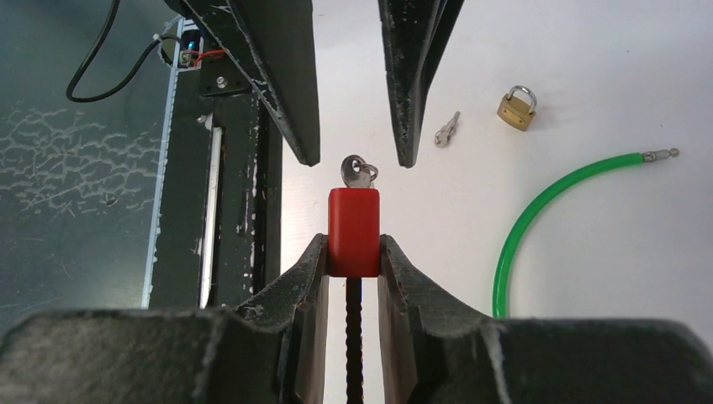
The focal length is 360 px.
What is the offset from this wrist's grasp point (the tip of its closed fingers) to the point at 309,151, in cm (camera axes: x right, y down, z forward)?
(-1.8, -3.6, -1.0)

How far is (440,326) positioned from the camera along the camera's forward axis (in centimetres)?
6.4

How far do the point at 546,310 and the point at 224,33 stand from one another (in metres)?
0.350

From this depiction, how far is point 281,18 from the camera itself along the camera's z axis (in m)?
0.114

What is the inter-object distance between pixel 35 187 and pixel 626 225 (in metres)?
0.691

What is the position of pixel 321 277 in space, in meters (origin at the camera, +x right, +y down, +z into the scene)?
(-0.011, 0.021, 0.104)

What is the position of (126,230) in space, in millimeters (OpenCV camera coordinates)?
(-276, 33, 426)

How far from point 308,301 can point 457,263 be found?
303 millimetres

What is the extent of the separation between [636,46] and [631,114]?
0.088 meters

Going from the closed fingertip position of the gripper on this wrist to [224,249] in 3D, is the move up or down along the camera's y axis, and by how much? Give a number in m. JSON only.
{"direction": "down", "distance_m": 0.036}

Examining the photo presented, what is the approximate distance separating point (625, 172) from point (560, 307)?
0.507ft

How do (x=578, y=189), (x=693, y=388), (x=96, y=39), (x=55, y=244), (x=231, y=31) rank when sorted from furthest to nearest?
1. (x=96, y=39)
2. (x=55, y=244)
3. (x=578, y=189)
4. (x=231, y=31)
5. (x=693, y=388)

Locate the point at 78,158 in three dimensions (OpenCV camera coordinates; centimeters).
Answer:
(-36.6, -5.7, 46.8)

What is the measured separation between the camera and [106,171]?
0.455 meters

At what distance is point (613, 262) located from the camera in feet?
1.118

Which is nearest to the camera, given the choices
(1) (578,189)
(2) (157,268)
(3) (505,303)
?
(3) (505,303)

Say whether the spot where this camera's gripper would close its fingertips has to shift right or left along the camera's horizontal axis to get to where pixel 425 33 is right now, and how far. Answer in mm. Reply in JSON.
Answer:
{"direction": "right", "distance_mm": 19}

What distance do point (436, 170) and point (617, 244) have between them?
18.7cm

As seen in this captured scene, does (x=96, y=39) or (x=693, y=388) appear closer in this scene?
(x=693, y=388)

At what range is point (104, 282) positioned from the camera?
0.410m

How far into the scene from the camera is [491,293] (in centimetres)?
34.9

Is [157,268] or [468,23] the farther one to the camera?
[468,23]

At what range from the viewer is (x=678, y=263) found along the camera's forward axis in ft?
1.088

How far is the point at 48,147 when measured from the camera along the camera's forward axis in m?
0.482

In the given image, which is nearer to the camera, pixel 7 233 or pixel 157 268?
pixel 157 268

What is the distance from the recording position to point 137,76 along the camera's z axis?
0.495 metres

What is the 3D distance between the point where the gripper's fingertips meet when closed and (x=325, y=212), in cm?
25.2
